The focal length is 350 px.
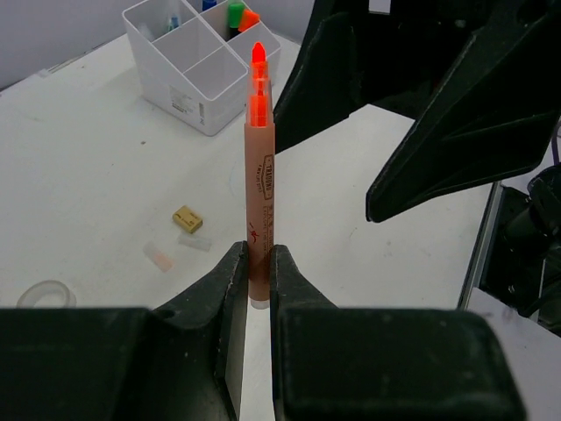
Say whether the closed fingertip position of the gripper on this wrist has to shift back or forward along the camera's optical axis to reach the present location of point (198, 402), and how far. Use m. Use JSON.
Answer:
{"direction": "back", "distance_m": 0.083}

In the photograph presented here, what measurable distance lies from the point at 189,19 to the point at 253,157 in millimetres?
463

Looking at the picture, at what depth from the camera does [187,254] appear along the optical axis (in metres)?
0.418

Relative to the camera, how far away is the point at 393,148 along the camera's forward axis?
565mm

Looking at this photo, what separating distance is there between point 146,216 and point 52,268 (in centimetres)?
11.9

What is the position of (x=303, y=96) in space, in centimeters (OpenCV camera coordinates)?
(1.5, -5.8, 17.1)

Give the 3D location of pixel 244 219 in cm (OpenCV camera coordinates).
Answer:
(-3.9, 0.8, 45.6)

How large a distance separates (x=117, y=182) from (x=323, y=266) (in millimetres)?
293

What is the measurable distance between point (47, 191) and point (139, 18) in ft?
0.863

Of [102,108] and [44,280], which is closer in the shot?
[44,280]

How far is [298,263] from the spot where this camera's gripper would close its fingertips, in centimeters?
28.8

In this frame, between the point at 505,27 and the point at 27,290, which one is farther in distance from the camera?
the point at 27,290

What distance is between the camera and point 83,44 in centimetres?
62.3

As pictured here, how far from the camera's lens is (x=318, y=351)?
3.2cm

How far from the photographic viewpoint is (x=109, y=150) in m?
0.488

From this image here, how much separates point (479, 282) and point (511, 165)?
37.1cm

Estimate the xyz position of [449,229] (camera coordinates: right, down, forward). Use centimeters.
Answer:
(25.2, 2.2, 49.1)

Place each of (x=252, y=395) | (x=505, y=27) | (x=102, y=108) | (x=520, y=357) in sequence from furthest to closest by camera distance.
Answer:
1. (x=102, y=108)
2. (x=520, y=357)
3. (x=252, y=395)
4. (x=505, y=27)

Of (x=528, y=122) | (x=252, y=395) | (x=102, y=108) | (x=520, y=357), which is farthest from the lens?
(x=102, y=108)

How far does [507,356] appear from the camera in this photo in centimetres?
40.1

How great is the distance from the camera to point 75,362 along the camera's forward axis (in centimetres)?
3.2

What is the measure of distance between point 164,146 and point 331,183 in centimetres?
25.2

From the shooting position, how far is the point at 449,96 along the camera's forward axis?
0.113 metres

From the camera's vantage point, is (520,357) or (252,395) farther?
(520,357)

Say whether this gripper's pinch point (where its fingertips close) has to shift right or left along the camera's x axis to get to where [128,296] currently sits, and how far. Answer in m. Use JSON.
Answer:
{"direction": "left", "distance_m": 0.157}

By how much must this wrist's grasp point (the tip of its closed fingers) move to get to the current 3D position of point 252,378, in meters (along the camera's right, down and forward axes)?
(-0.016, 0.153, 0.204)

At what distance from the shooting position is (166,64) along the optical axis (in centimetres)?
45.9
